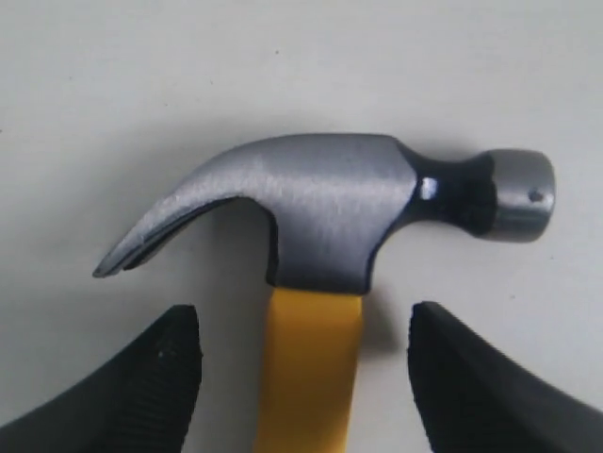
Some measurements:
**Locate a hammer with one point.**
(330, 204)

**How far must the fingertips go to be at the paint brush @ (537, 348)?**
Paint brush not visible

